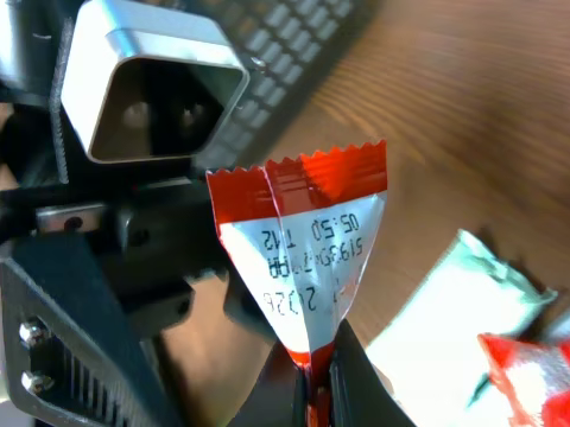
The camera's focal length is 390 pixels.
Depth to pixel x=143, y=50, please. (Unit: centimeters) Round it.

around 10 centimeters

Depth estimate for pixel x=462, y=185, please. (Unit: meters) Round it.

around 0.34 meters

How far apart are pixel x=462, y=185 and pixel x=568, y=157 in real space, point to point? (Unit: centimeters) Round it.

around 8 centimeters

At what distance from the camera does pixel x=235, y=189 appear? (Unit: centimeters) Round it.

around 8 centimeters

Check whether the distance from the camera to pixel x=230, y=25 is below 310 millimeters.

no

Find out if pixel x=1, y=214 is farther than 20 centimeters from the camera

no

